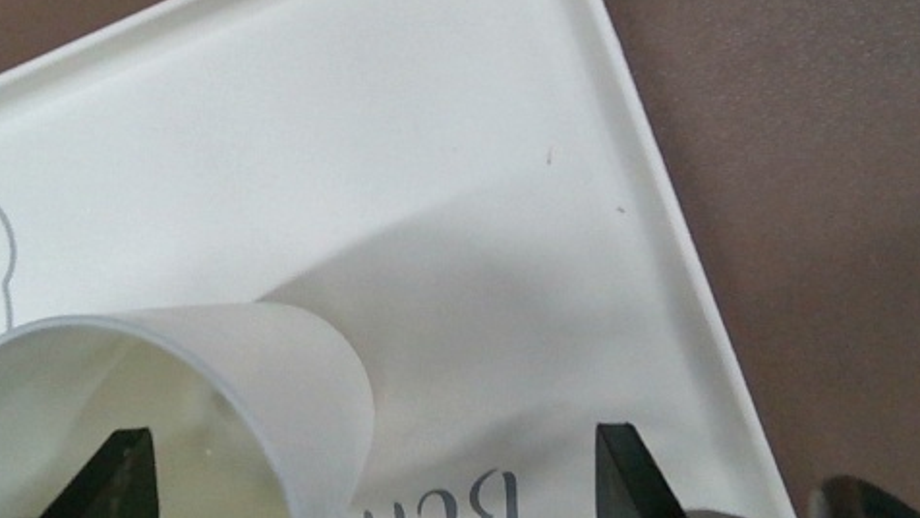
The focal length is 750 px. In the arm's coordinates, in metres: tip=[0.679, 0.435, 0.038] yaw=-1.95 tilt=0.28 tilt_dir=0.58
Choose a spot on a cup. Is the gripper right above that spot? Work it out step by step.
Cup: at (250, 393)
Spot straight below the gripper: (374, 437)
Gap right in the picture: about -0.011 m
Gap up in the picture: about 0.018 m
Picture right, in the arm's axes = (cos(yaw), sin(yaw)) = (cos(-1.95), sin(-1.95)) = (-0.370, -0.929)
Picture up, in the arm's axes = (-sin(yaw), cos(yaw)) = (0.929, -0.370)
Move = gap right * picture right + gap up * picture up = -0.011 * (-0.370, -0.929) + 0.018 * (0.929, -0.370) = (0.021, 0.004) m
New position = tip + move = (0.679, 0.435) + (0.021, 0.004) = (0.700, 0.439) m
Length of the move = sqrt(0.021^2 + 0.004^2) = 0.021 m
Lined up (within 0.02 m)? 0.021 >= 0.02, so no
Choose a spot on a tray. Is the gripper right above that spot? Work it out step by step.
Tray: at (383, 132)
Spot straight below the gripper: (374, 437)
Gap right in the picture: about -0.008 m
Gap up in the picture: about 0.070 m
Picture right, in the arm's axes = (cos(yaw), sin(yaw)) = (cos(-1.95), sin(-1.95)) = (-0.370, -0.929)
Picture up, in the arm's axes = (-sin(yaw), cos(yaw)) = (0.929, -0.370)
Move = gap right * picture right + gap up * picture up = -0.008 * (-0.370, -0.929) + 0.070 * (0.929, -0.370) = (0.068, -0.018) m
New position = tip + move = (0.679, 0.435) + (0.068, -0.018) = (0.747, 0.417) m
Length of the move = sqrt(0.068^2 + (-0.018)^2) = 0.070 m
Lined up (within 0.02 m)? 0.070 >= 0.02, so no
